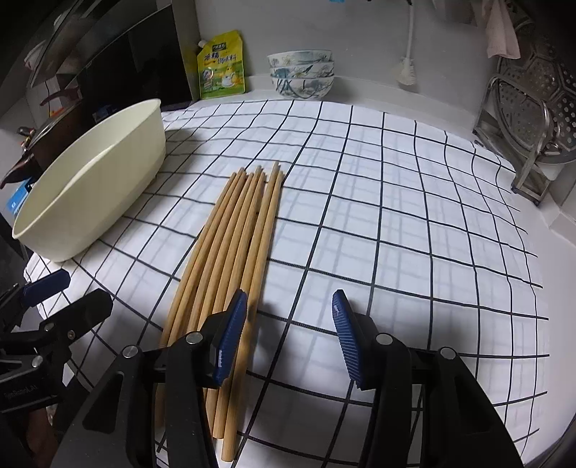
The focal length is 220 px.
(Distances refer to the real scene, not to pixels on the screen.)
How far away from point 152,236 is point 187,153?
0.473ft

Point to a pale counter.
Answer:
(562, 274)

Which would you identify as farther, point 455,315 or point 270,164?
point 270,164

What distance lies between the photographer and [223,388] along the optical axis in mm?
104

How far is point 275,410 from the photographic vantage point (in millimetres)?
99

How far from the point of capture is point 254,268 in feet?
0.50

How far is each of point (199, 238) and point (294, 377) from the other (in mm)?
125

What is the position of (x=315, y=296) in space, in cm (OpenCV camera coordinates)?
(1.7, 3.3, 14.0)

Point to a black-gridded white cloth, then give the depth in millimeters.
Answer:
(414, 223), 171 millimeters

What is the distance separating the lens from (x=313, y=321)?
13.1 centimetres

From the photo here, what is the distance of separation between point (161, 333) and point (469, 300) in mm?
228

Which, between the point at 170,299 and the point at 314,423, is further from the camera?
the point at 170,299

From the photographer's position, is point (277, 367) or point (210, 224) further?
point (210, 224)

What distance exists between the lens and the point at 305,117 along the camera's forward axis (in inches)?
11.25

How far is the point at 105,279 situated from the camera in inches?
5.95

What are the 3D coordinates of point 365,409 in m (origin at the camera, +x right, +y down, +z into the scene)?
(0.044, 0.093, 0.095)

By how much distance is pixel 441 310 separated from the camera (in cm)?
12.5

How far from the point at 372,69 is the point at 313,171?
34.1cm

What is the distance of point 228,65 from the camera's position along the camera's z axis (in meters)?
0.38
